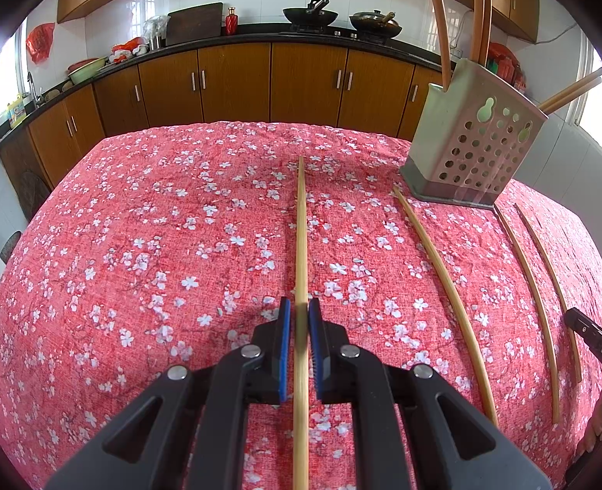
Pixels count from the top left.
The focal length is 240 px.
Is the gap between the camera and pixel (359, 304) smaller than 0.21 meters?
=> Yes.
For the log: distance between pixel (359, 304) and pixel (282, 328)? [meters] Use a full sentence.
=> Taking depth into account, pixel (359, 304) and pixel (282, 328) are 0.064 meters apart.
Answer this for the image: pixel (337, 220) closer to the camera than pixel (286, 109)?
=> Yes.
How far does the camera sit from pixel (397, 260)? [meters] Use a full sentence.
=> The camera is separated from pixel (397, 260) by 0.159 meters.
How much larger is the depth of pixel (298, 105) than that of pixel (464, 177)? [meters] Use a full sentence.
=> From the viewpoint, pixel (298, 105) is farther than pixel (464, 177) by approximately 0.936 meters.
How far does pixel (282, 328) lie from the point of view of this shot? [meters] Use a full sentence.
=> The depth of pixel (282, 328) is 0.086 meters.
